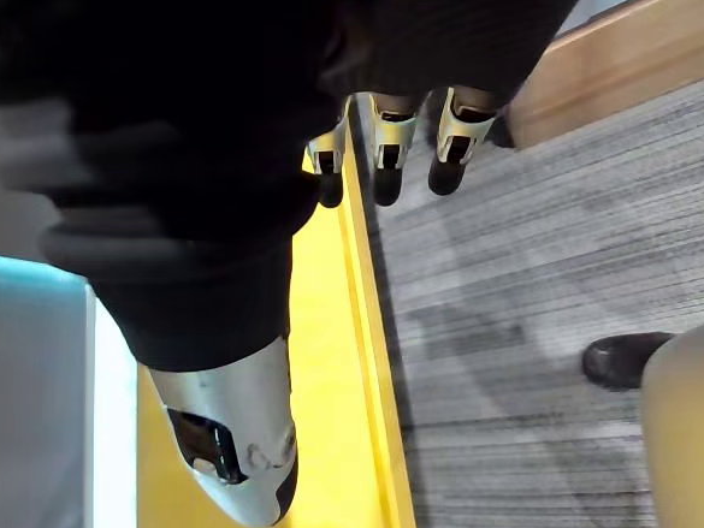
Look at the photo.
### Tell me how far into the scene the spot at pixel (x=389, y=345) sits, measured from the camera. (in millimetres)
Around 676 mm.

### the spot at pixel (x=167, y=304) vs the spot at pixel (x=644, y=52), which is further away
The spot at pixel (x=644, y=52).

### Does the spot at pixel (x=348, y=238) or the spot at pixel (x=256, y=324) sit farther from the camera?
The spot at pixel (x=348, y=238).

